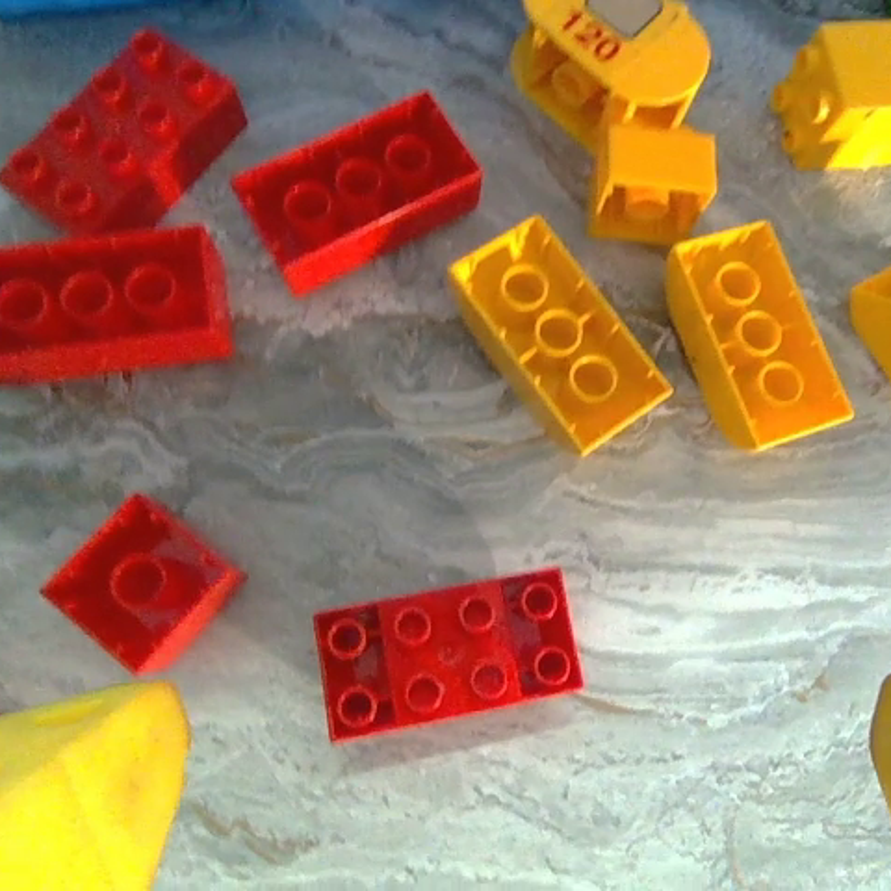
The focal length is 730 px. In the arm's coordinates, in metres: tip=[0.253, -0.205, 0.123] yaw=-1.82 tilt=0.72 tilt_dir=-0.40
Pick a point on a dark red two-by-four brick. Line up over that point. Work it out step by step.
Dark red two-by-four brick: pixel (448, 654)
Going straight down, the gripper lands at: (476, 684)
Gap right in the picture ≈ -0.007 m
Gap up in the picture ≈ 0.007 m
Picture right, in the arm's axes = (cos(yaw), sin(yaw)) = (cos(-1.82), sin(-1.82)) = (-0.247, -0.969)
Picture up, in the arm's axes = (-sin(yaw), cos(yaw)) = (0.969, -0.247)
Move = gap right * picture right + gap up * picture up = -0.007 * (-0.247, -0.969) + 0.007 * (0.969, -0.247) = (0.009, 0.005) m
Goal = tip + move = (0.253, -0.205) + (0.009, 0.005) = (0.262, -0.200) m
Length of the move = sqrt(0.009^2 + 0.005^2) = 0.010 m
Lined up before the move (within 0.02 m)? 0.010 < 0.02, so yes
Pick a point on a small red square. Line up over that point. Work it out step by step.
Small red square: pixel (142, 581)
Going straight down, the gripper lands at: (476, 684)
Gap right in the picture ≈ -0.081 m
Gap up in the picture ≈ 0.024 m
Picture right, in the arm's axes = (cos(yaw), sin(yaw)) = (cos(-1.82), sin(-1.82)) = (-0.247, -0.969)
Picture up, in the arm's axes = (-sin(yaw), cos(yaw)) = (0.969, -0.247)
Move = gap right * picture right + gap up * picture up = -0.081 * (-0.247, -0.969) + 0.024 * (0.969, -0.247) = (0.043, 0.073) m
Goal = tip + move = (0.253, -0.205) + (0.043, 0.073) = (0.296, -0.132) m
Length of the move = sqrt(0.043^2 + 0.073^2) = 0.085 m
Lined up before the move (within 0.02 m)? 0.085 >= 0.02, so no
